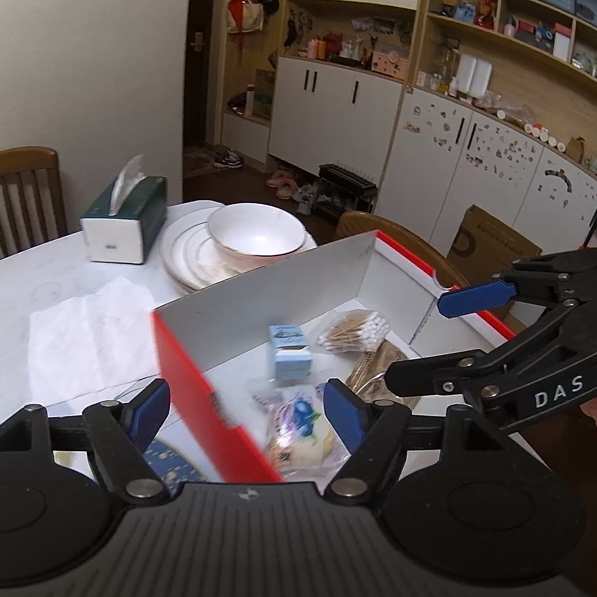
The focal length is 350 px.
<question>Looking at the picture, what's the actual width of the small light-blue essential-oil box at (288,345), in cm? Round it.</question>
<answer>about 3 cm</answer>
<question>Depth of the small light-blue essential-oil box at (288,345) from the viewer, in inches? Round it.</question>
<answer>about 11 in</answer>
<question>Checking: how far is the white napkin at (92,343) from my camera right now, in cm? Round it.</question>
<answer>about 36 cm</answer>
